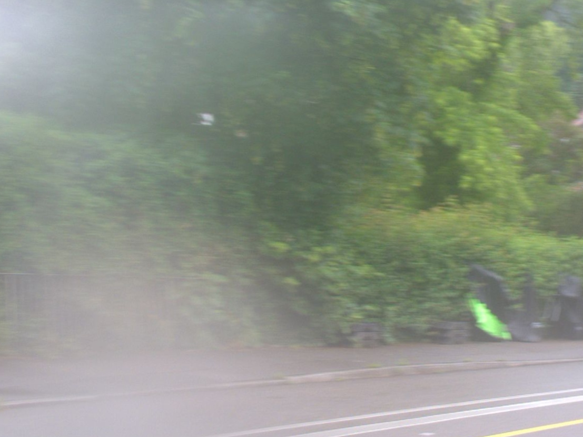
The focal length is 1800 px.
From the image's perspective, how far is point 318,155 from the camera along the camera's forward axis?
23.5m

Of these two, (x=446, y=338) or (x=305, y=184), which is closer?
(x=305, y=184)

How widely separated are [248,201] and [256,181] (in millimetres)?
537

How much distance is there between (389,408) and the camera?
1570 centimetres

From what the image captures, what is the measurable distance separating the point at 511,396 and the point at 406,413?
2.53 metres

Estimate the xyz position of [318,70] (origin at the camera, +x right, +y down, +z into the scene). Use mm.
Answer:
(328, -1802, 22174)

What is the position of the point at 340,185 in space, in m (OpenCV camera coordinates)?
(0.65, -0.44, 23.90)

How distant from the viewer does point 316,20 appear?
21762 mm

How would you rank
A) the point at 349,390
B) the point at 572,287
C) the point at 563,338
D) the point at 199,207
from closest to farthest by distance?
the point at 349,390 < the point at 199,207 < the point at 563,338 < the point at 572,287

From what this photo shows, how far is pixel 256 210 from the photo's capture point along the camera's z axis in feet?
71.8

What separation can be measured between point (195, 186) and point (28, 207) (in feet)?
10.1

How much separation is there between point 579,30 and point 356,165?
1419 centimetres

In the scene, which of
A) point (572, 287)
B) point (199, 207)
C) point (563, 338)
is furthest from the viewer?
point (572, 287)

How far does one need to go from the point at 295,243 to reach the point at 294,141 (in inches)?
49.1

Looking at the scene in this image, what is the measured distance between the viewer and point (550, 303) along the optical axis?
30.0 metres

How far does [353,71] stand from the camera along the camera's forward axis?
22.9 metres

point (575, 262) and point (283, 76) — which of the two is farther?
point (575, 262)

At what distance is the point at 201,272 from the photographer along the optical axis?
21203mm

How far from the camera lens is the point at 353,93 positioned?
75.2 ft

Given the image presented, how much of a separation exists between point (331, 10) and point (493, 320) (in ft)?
25.7

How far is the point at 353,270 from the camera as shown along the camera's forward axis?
23.2 metres

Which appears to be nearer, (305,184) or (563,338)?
(305,184)

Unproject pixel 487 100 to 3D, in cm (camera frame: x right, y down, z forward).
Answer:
(365, -218, 3360)
